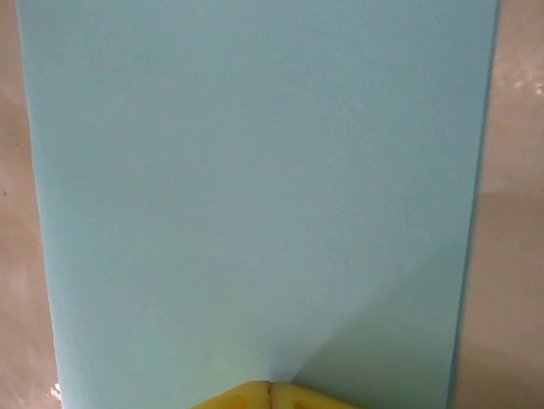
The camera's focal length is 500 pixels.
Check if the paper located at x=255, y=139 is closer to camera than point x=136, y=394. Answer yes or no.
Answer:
Yes
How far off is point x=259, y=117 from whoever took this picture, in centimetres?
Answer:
Depth: 8.1cm.
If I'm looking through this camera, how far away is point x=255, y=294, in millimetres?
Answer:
That's 89mm.
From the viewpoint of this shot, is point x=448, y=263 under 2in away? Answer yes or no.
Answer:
No
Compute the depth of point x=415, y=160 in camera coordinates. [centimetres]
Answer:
The camera is 6.7cm from point x=415, y=160.
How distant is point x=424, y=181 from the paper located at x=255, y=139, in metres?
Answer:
roughly 0.028m
